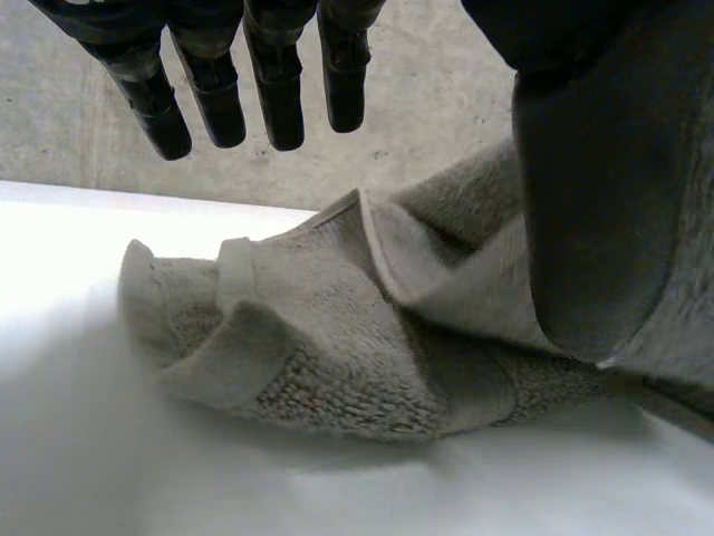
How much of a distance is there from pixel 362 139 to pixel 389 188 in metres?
0.104

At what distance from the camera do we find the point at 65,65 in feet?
1.596

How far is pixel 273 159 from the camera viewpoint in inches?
25.42

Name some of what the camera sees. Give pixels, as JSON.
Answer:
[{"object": "bunched cloth", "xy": [335, 335]}]

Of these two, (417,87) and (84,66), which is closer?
(84,66)

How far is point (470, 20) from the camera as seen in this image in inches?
29.72

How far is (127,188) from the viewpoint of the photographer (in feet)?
1.820

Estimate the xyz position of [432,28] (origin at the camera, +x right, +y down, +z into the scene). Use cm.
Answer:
(12.3, -40.4, 72.2)

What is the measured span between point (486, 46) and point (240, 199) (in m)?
0.530

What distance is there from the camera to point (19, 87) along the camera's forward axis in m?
0.472

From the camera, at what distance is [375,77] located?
0.695 m

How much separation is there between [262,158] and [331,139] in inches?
4.60

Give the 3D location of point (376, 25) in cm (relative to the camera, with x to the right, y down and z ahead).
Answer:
(2.8, -38.0, 67.0)

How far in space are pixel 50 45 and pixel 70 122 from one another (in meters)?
0.080

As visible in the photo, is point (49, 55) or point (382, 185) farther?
point (382, 185)

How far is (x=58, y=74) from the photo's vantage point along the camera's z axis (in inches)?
19.12

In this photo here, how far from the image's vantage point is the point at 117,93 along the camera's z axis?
1.706 feet
